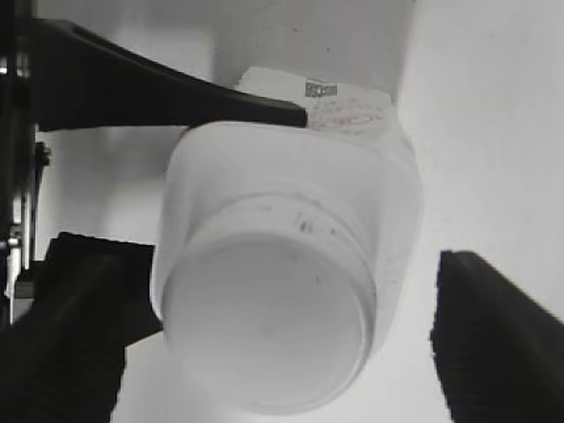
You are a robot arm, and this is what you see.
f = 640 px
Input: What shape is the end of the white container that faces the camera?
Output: It is round.
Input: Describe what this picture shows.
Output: A black gripper is next to a white container with a rounded lid, seen close up against a light grey surface.
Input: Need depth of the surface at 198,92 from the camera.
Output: ~15.6 centimetres
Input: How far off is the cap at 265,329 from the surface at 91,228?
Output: ~15.3 centimetres
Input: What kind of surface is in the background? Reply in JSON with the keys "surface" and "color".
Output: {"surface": "plain flat surface", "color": "light grey"}
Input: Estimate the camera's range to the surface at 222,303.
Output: ~11.3 centimetres
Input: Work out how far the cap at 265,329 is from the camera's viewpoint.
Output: ~11.3 centimetres
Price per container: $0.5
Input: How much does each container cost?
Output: Each container costs $0.5.
